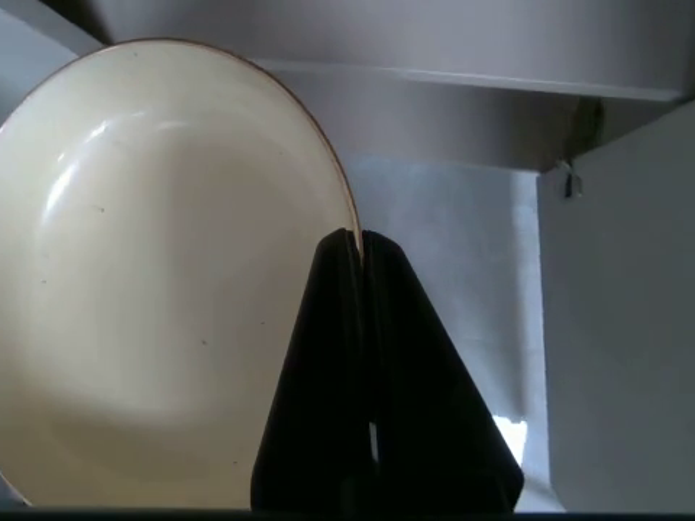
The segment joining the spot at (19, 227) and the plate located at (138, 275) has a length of 4.5 centimetres.
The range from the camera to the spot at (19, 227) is 16.2 centimetres.
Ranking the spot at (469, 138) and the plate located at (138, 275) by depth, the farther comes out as the spot at (469, 138).
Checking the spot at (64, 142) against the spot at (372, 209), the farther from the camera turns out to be the spot at (372, 209).
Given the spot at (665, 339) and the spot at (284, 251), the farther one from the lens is the spot at (665, 339).
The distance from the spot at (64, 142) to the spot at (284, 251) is 8.8 centimetres.
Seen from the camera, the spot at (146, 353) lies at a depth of 16.6 centimetres.
